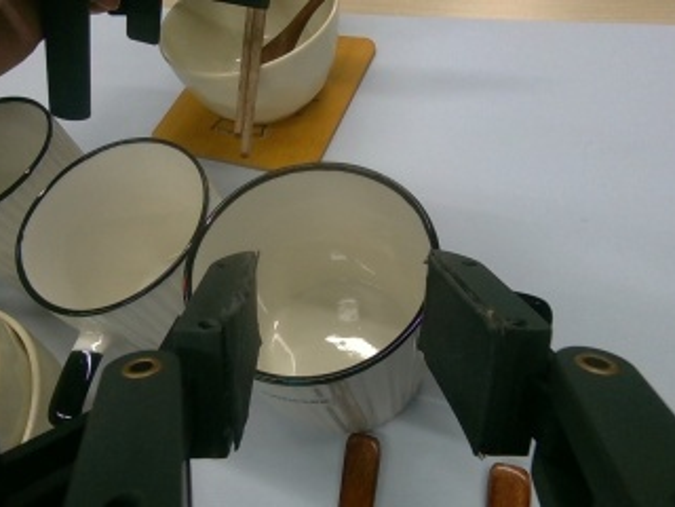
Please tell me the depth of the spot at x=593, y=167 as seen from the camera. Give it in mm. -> about 276mm
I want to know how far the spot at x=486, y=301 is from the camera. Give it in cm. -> about 8.0cm
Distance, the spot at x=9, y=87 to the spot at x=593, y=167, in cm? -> about 49.5cm
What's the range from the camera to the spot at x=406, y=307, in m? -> about 0.227m
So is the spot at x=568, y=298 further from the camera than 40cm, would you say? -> no
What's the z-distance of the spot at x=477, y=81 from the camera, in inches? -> about 12.8in
